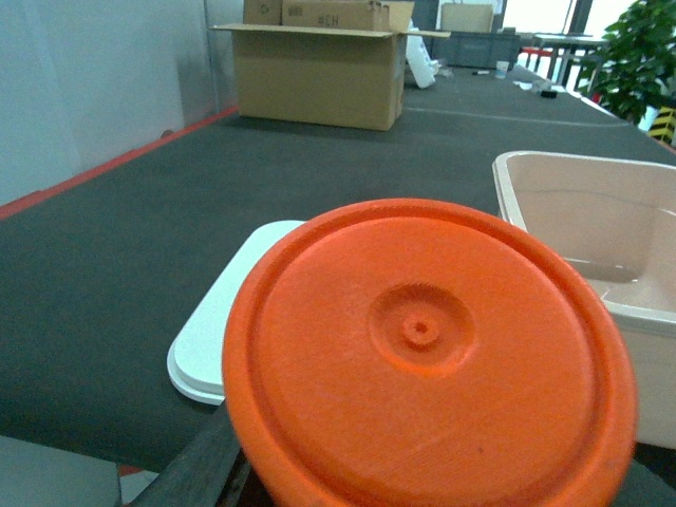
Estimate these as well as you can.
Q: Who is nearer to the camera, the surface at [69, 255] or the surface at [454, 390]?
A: the surface at [454, 390]
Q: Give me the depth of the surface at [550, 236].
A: 534 mm
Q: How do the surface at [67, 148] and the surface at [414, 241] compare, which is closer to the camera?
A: the surface at [414, 241]
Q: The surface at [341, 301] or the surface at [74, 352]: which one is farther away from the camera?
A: the surface at [74, 352]
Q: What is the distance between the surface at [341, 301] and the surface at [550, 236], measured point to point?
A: 538 mm
